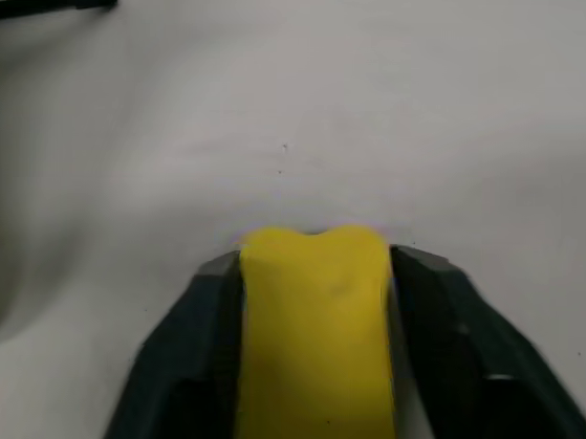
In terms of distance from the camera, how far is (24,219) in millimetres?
109

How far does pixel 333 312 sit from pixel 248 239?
0.026 metres

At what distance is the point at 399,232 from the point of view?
113 mm

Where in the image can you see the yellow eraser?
(312,343)

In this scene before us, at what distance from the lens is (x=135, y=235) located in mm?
109

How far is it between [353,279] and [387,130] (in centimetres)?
5.5

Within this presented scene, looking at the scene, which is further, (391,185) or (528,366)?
(391,185)

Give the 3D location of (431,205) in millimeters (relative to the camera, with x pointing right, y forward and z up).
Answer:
(38, 116, 4)

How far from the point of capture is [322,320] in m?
0.089

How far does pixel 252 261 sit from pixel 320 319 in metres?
0.021

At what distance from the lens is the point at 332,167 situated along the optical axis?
0.400 ft

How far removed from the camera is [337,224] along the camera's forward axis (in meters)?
0.114

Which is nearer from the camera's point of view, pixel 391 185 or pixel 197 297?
pixel 197 297

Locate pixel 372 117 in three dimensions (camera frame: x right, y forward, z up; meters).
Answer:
(0.025, 0.130, 0.032)

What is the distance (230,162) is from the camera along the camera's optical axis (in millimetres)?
121

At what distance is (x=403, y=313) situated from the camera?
0.302ft

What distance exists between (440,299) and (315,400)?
32 millimetres
